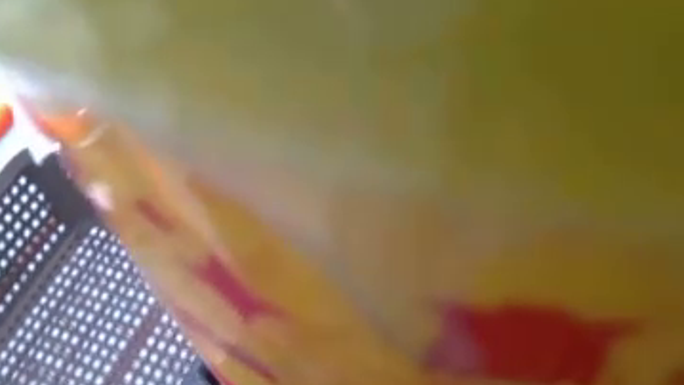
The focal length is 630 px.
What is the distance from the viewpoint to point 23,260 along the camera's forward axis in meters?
0.533

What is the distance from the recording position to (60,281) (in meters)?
0.527

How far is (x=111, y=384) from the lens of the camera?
1.570ft

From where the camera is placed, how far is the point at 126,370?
0.483m

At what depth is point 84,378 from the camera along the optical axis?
1.587 ft
